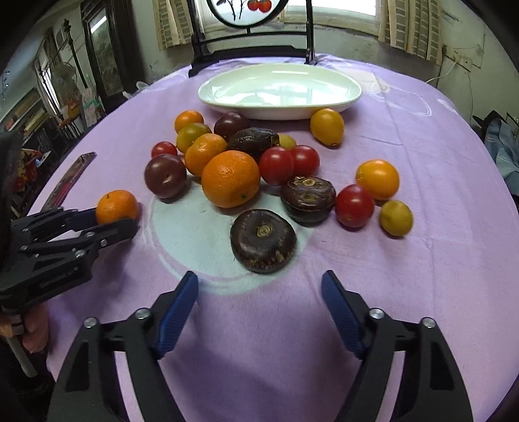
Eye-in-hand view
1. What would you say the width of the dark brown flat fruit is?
44 millimetres.
